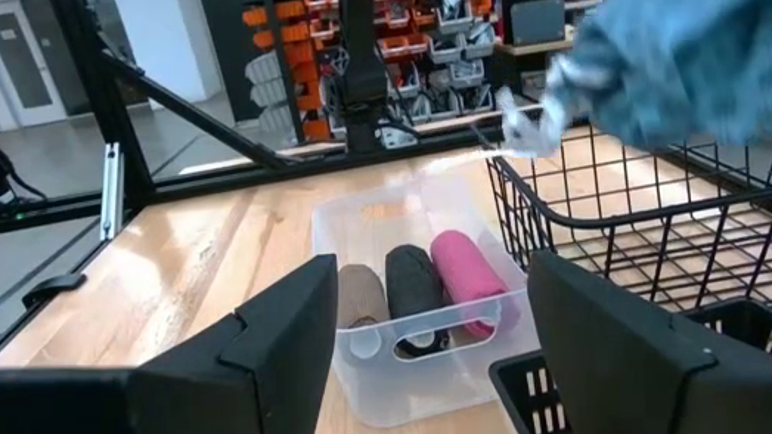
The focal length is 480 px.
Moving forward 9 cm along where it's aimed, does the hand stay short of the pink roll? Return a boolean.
true

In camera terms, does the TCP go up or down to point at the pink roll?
down

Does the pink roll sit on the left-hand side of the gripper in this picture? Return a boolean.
false

